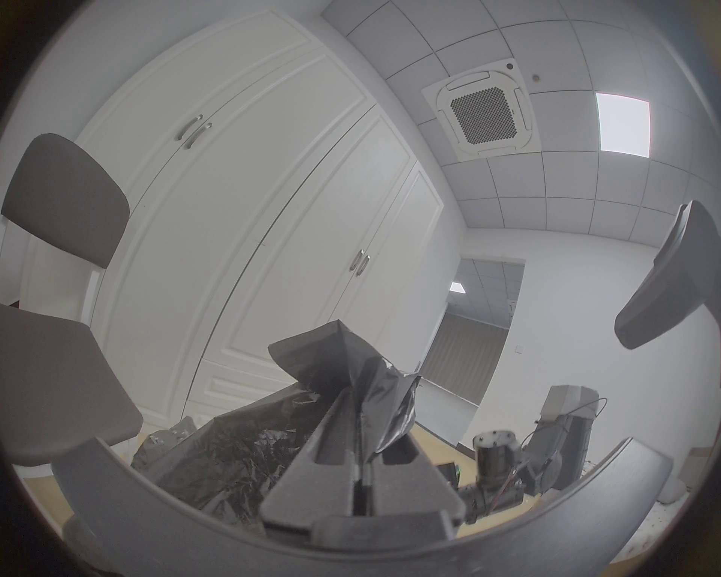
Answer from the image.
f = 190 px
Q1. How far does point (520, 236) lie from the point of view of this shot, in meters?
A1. 2.173

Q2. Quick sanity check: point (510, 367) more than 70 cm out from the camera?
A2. yes

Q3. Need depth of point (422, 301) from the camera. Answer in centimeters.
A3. 228.5

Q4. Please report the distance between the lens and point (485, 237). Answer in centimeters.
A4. 255.8

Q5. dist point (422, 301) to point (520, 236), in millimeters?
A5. 1726

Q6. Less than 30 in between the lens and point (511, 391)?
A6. no

